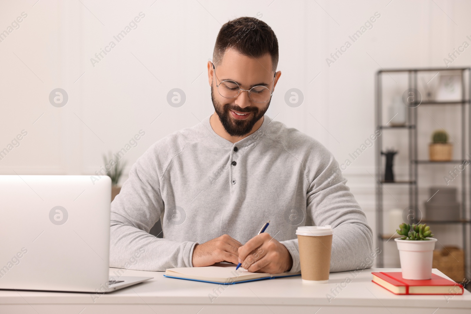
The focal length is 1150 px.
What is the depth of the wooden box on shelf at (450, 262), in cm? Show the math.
Edge pixels: (456, 246), (456, 282)
Actual size: about 20.4 cm
Size in the image = 282 - 246 = 36 px
Distance from the camera = focal length * actual size / size in the image = 1150 * 20.4 / 36 = 651.7 cm
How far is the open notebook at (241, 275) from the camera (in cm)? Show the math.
Edge pixels: (164, 273), (300, 273)
Actual size: about 32.7 cm
Size in the image = 300 - 164 = 136 px
Distance from the camera = focal length * actual size / size in the image = 1150 * 32.7 / 136 = 276.5 cm
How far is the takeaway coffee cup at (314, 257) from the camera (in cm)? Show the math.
Edge pixels: (313, 226), (316, 283)
Actual size: about 13.5 cm
Size in the image = sqrt((316 - 313)^2 + (283 - 226)^2) = 57 px
Distance from the camera = focal length * actual size / size in the image = 1150 * 13.5 / 57 = 272.4 cm
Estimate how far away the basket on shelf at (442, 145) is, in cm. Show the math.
Edge pixels: (440, 129), (440, 161)
Actual size: about 18.6 cm
Size in the image = 161 - 129 = 32 px
Distance from the camera = focal length * actual size / size in the image = 1150 * 18.6 / 32 = 668.4 cm
